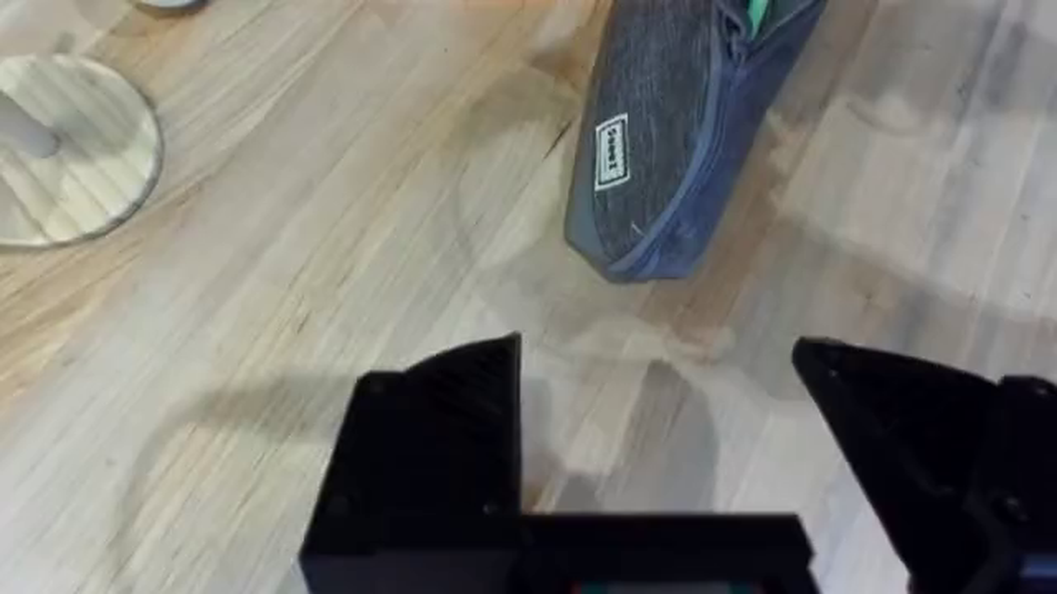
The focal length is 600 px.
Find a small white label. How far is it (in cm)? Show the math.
Location: (610, 149)
Edges: (612, 117), (612, 187)
Apparent size = 187 - 117 = 70 px
Actual size ~ 3.8 cm
Depth = focal length * actual size / apparent size = 600 * 3.8 / 70 = 32.6 cm
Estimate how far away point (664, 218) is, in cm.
29.2
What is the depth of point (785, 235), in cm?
36.6
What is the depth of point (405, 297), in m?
0.313
